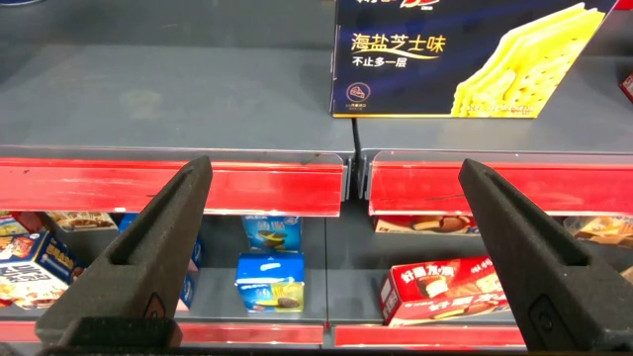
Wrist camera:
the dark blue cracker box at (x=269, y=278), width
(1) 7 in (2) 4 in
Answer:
2
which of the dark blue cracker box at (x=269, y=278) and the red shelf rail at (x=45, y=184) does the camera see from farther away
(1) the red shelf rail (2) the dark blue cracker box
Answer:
2
